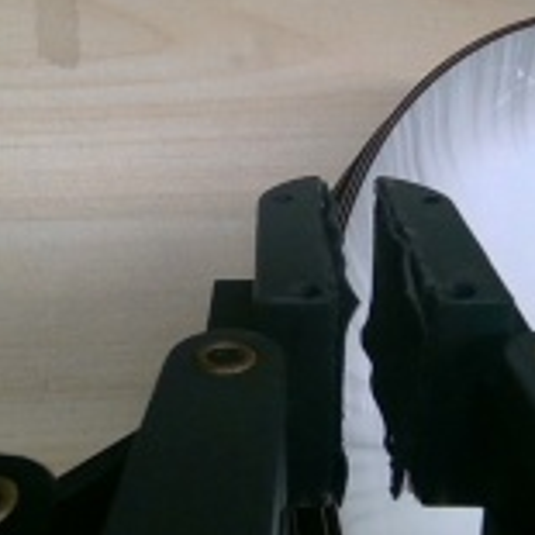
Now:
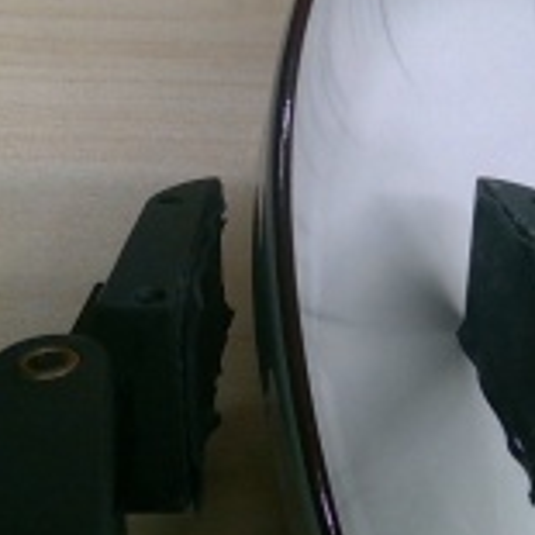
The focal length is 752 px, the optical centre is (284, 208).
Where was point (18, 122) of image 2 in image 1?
[34, 187]
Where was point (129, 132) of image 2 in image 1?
[134, 191]
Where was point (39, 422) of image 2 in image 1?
on the gripper
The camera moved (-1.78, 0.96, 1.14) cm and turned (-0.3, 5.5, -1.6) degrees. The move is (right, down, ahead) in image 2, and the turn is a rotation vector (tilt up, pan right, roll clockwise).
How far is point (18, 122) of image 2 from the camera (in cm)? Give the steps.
Same point in image 1: (34, 187)
Lens distortion: small
Corrected for the turn = (34, 187) rotated by (0.3, -5.5, 1.6) degrees = (-48, 174)
Shift in x = -48 - 18 = -66 px
Pixels from centre = -48 - 284 = -332 px
Depth = (focal length · move right - pixels from centre · move ahead) / shift = (752 · (-1.78) - (-332) · 1.14) / (-66) = (-1338.56 - (-378.48)) / (-66) = -960.08 / (-66) = 14.5 cm
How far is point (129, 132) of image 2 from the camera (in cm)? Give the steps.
Same point in image 1: (134, 191)
Lens distortion: small
Corrected for the turn = (134, 191) rotated by (0.3, -5.5, 1.6) degrees = (58, 181)
Shift in x = 58 - 129 = -71 px
Pixels from centre = 58 - 284 = -226 px
Depth = (focal length · move right - pixels from centre · move ahead) / shift = (752 · (-1.78) - (-226) · 1.14) / (-71) = (-1338.56 - (-257.64)) / (-71) = -1080.92 / (-71) = 15.2 cm
